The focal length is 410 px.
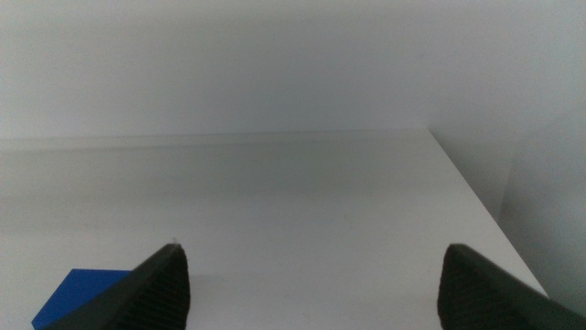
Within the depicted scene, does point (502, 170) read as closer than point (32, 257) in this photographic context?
No

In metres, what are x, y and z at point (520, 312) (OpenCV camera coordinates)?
(0.045, 0.029, 0.082)

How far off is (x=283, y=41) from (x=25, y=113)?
41.7cm

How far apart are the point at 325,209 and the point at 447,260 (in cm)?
35.4

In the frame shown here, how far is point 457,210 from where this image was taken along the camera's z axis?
46.7 cm

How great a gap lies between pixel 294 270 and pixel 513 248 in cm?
21.7

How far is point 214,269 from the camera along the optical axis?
0.381 meters

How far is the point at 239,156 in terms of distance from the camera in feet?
1.916

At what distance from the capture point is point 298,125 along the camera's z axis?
0.664m

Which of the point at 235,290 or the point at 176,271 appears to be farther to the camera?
the point at 235,290

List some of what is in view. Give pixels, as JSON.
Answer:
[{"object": "blue cube", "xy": [78, 298]}]

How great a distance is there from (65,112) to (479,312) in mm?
689

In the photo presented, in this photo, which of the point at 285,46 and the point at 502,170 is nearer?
the point at 285,46

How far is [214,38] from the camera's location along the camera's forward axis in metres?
0.596

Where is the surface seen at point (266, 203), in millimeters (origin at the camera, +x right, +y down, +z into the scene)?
(-31, 45, 480)

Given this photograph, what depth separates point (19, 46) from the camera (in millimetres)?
596

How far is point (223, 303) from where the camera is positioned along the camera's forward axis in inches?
13.63

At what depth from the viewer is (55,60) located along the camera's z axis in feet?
1.994
